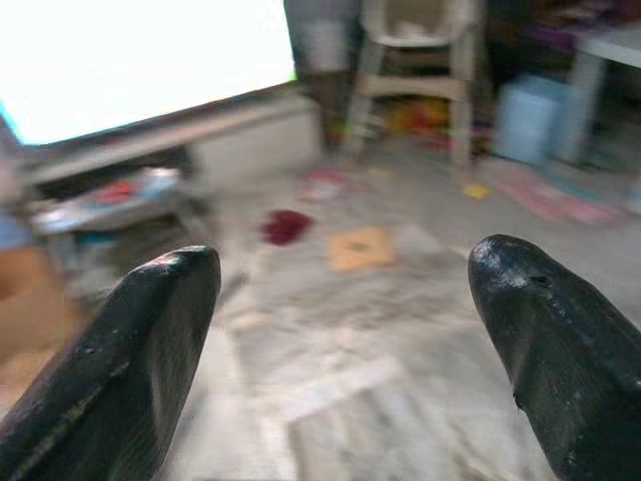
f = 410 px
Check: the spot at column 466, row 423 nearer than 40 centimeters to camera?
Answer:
No
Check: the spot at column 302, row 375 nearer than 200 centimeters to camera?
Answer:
Yes
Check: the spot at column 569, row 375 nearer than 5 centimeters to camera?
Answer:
No
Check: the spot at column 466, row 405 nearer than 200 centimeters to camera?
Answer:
Yes
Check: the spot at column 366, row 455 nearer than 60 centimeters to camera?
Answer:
No
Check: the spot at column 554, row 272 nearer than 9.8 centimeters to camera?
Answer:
Yes
